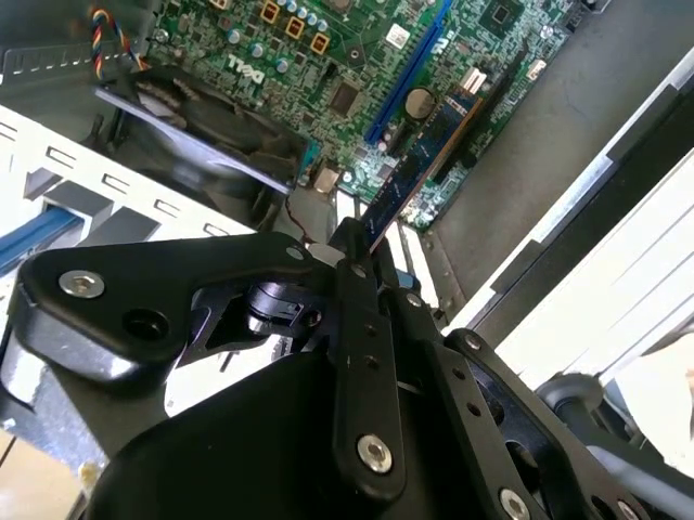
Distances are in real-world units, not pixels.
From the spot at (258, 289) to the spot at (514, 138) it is 26.0 cm.
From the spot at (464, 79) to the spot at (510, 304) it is 17.2 cm.
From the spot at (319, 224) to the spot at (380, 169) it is 9.6 cm.
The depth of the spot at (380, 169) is 33.5 cm.
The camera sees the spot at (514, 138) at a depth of 30.1 cm.
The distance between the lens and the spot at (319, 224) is 26.5 cm.
